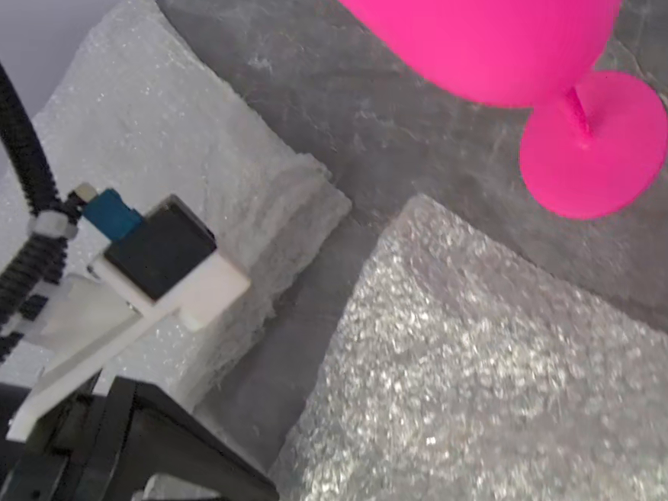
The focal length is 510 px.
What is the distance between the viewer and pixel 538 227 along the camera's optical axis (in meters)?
0.235

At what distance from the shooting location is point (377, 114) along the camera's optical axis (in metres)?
0.330

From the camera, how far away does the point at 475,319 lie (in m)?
0.245

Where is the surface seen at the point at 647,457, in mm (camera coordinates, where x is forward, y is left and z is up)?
(177, -121, -77)

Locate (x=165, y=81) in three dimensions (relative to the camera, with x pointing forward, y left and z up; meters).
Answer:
(0.443, 0.119, 0.120)

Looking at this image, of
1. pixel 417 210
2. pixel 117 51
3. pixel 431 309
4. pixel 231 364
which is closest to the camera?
pixel 431 309

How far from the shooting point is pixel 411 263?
280 millimetres

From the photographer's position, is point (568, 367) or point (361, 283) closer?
point (568, 367)

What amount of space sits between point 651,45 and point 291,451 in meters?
0.273

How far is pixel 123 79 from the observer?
0.505 metres

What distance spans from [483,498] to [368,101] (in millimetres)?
231

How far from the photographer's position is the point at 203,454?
0.798ft

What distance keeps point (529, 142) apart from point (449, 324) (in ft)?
0.319

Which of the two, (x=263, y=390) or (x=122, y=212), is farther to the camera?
(x=263, y=390)

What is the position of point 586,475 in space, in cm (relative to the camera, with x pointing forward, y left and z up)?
(19.1, -10.2, -8.6)

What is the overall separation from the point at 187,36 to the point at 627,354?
0.461 metres

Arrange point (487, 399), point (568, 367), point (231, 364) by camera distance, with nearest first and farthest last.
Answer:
point (568, 367) < point (487, 399) < point (231, 364)

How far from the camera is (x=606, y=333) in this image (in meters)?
0.200

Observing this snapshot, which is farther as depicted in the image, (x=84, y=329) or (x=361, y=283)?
(x=361, y=283)

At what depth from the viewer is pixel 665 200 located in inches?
7.72

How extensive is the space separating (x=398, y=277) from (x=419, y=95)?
4.21 inches

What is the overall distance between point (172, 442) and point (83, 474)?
0.030 meters

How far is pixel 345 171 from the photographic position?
334 mm
